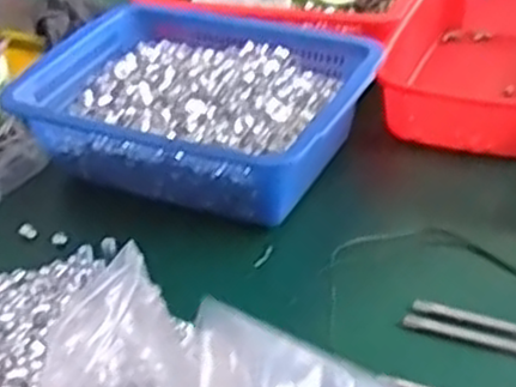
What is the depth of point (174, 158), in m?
0.804
